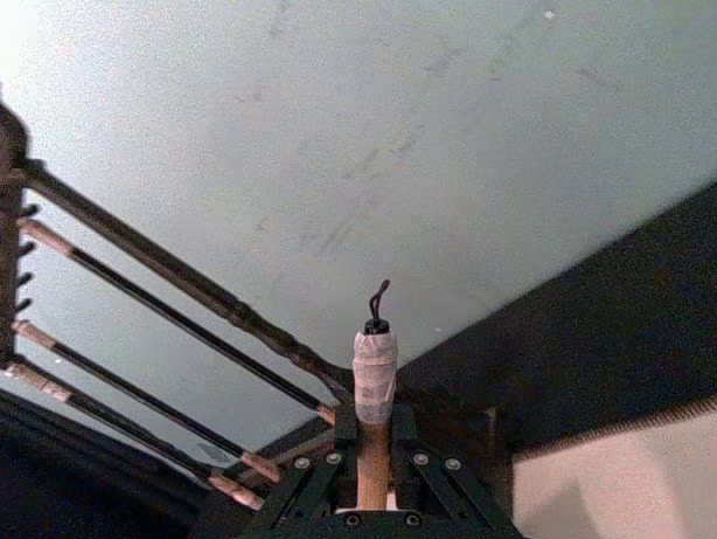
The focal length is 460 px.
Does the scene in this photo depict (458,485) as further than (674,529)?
No

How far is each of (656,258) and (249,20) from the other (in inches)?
12.44

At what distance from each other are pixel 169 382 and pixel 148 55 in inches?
21.60

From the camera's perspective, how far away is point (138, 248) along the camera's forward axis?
0.226m

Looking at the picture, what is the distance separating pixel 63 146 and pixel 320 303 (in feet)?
0.967

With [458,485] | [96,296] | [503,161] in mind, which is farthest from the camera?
[96,296]

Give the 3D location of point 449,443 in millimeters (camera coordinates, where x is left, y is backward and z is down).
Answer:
(-55, -278, 106)

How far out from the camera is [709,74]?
0.876 ft

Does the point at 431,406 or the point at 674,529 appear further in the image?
the point at 431,406

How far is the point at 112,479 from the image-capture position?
96.9 cm

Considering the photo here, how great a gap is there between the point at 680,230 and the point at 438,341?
252mm

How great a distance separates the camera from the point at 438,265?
421 millimetres

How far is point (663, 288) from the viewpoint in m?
0.284

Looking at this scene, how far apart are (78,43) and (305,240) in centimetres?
24.1

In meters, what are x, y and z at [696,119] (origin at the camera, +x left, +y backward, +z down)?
(-0.209, -0.285, -0.092)

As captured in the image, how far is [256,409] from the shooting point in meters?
0.730

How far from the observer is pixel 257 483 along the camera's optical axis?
401 mm

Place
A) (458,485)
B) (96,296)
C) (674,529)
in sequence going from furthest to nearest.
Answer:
1. (96,296)
2. (674,529)
3. (458,485)

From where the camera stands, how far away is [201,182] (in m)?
0.423

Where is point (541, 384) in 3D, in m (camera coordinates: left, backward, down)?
(-0.130, -0.326, 0.081)

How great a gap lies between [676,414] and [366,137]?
26.1cm

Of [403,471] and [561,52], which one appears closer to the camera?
[403,471]

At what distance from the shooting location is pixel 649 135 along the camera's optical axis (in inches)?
11.74
